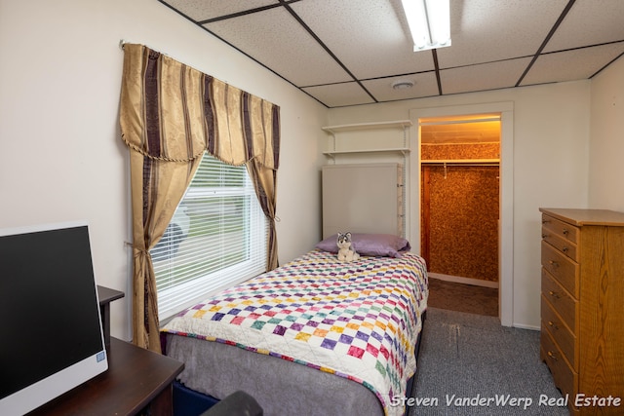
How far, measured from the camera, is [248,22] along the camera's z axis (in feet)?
6.19

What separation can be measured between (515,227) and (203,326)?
3.06 meters

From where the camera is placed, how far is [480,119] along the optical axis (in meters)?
3.40

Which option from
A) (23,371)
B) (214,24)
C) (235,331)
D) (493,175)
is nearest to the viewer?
(23,371)

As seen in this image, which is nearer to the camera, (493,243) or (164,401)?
(164,401)

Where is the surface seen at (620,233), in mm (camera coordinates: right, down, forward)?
(1782, 146, 1822)

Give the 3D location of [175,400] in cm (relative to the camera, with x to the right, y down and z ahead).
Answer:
(-68, 96, 157)

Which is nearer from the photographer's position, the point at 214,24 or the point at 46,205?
the point at 46,205

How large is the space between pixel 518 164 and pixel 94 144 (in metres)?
3.50

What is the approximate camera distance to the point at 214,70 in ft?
6.82

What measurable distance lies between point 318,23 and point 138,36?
989 millimetres

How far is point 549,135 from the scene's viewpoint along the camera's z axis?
9.95 ft

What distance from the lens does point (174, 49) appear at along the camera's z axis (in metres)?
1.79

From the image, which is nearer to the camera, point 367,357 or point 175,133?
point 367,357

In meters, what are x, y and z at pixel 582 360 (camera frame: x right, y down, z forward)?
(1.63, 0.92, 1.90)

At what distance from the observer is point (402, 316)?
1783 millimetres

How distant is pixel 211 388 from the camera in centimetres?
148

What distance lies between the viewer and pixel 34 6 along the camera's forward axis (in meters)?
1.21

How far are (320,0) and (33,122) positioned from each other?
4.65ft

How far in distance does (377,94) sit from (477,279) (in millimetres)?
3505

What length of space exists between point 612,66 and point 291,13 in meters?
2.59

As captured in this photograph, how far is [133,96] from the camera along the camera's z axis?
1513 millimetres

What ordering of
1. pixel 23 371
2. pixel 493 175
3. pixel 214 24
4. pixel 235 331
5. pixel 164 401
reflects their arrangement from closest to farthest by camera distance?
pixel 23 371 < pixel 164 401 < pixel 235 331 < pixel 214 24 < pixel 493 175
